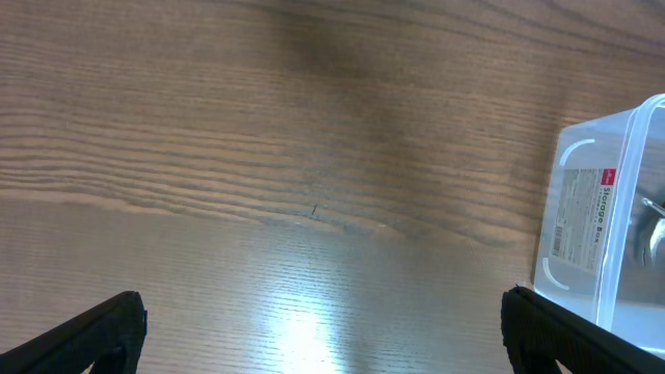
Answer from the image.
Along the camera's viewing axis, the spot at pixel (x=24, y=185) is 31 cm out.
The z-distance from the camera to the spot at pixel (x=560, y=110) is 32 cm.
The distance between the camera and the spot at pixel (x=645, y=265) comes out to 33 cm.
